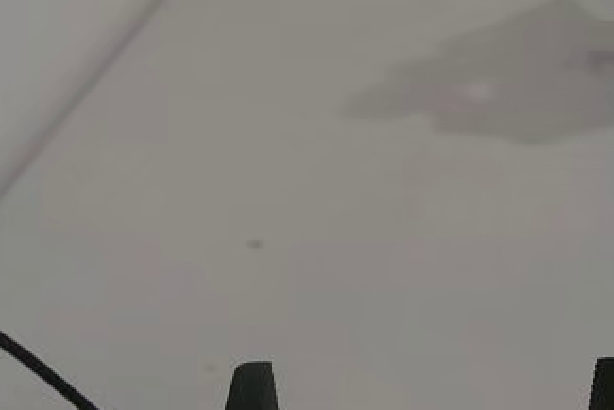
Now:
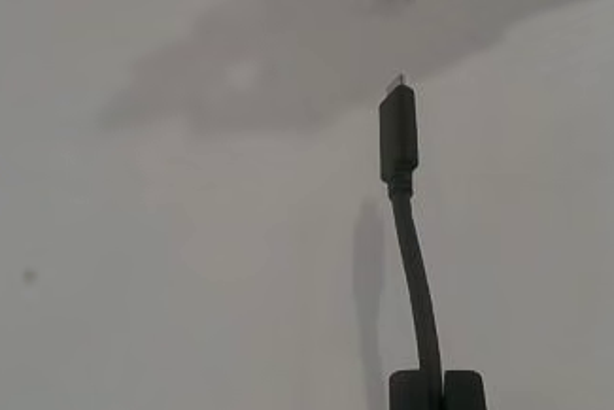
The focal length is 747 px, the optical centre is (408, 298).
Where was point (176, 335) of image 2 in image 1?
[394, 307]
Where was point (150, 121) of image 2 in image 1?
[379, 131]
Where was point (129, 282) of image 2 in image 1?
[354, 259]
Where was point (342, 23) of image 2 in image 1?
[555, 74]
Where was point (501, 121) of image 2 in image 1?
out of view
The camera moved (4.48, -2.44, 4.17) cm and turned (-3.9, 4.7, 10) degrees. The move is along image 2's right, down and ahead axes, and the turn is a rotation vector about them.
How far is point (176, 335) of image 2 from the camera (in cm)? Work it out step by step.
Same point in image 1: (394, 307)
Lens distortion: small
Corrected for the turn = (394, 307) rotated by (3.9, -4.7, -10) degrees = (330, 264)
Parallax in x = 330 - 176 = 154 px
Pixels from centre = 330 - 408 = -78 px
Depth = (focal length * move right - pixels from centre * move ahead) / parallax = (747 * 4.48 - (-78) * 4.17) / 154 = (3346.56 - (-325.26)) / 154 = 3671.82 / 154 = 23.8 cm
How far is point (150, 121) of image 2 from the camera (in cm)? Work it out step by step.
Same point in image 1: (379, 131)
Lens distortion: small
Corrected for the turn = (379, 131) rotated by (3.9, -4.7, -10) degrees = (283, 89)
Parallax in x = 283 - 150 = 133 px
Pixels from centre = 283 - 408 = -125 px
Depth = (focal length * move right - pixels from centre * move ahead) / parallax = (747 * 4.48 - (-125) * 4.17) / 133 = (3346.56 - (-521.25)) / 133 = 3867.81 / 133 = 29.1 cm
